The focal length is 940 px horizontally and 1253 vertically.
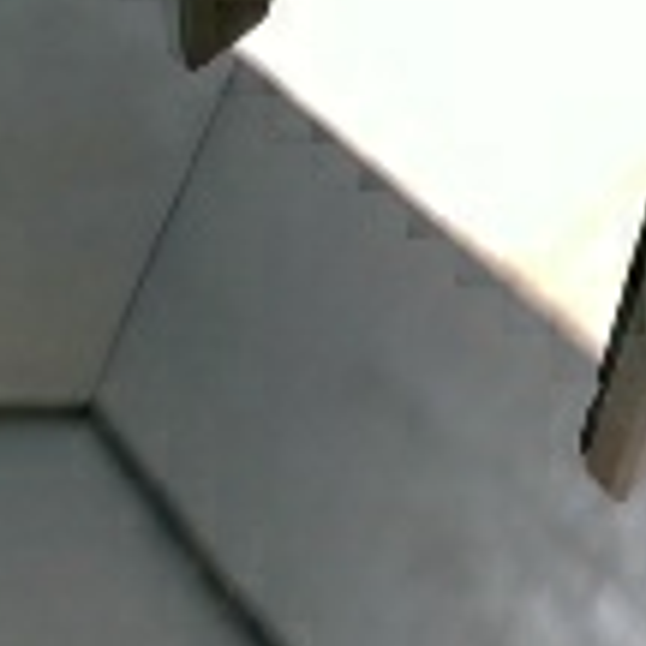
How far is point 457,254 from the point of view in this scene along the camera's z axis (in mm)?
526

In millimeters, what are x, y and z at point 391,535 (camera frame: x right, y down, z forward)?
(33, 76, 445)

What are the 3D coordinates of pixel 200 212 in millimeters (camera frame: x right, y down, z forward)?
(-73, -49, 564)

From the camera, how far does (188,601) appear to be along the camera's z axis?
432 mm

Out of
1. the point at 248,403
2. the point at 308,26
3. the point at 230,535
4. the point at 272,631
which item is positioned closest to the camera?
the point at 272,631

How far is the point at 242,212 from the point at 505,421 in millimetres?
187

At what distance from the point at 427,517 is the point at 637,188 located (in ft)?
0.699

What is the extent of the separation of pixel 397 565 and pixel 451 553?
0.026 m

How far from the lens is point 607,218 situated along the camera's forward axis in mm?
558

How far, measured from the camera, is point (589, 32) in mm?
574

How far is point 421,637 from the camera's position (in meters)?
0.418

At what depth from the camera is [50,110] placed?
505mm

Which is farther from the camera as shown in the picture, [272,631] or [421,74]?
[421,74]

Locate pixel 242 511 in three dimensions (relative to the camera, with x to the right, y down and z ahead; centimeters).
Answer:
(-4.0, 7.0, 46.1)

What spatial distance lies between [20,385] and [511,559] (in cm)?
24.9

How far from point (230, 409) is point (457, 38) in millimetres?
259

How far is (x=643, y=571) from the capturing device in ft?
1.385

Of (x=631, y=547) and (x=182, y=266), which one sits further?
(x=182, y=266)

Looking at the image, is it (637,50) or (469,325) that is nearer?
(469,325)

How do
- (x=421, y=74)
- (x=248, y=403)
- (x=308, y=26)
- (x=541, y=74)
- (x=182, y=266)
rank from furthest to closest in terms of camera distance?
(x=308, y=26) → (x=421, y=74) → (x=541, y=74) → (x=182, y=266) → (x=248, y=403)

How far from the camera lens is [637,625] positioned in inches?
16.14

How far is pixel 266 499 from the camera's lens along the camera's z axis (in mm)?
462

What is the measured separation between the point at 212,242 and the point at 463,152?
17.5cm
